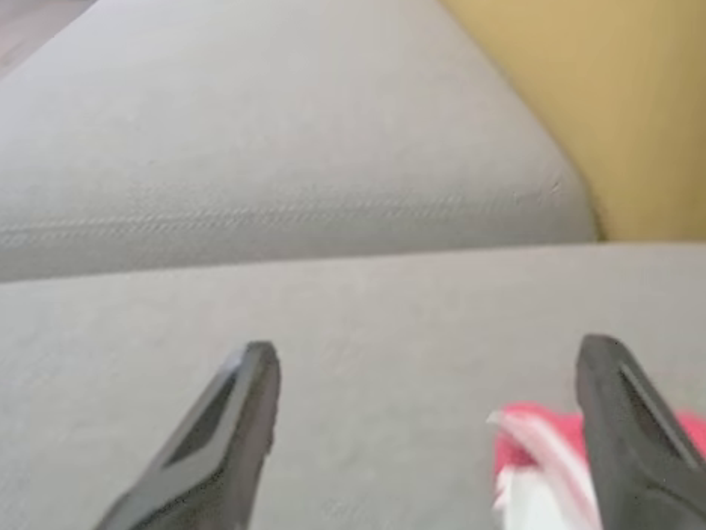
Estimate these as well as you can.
- camera-to-surface at 589,206 minus camera-to-surface at 652,474?
- around 50.6 centimetres
- Who's closer to the camera, the surface at 46,6 or the surface at 427,53?
- the surface at 427,53
- How far into the scene is the surface at 322,431, counting from the camera?
- around 25.9 centimetres
- Estimate how far from the lens the surface at 622,453 is.
- around 8.1 centimetres
- how far away is the surface at 685,514 from the camera in this shot
- around 7.1 centimetres
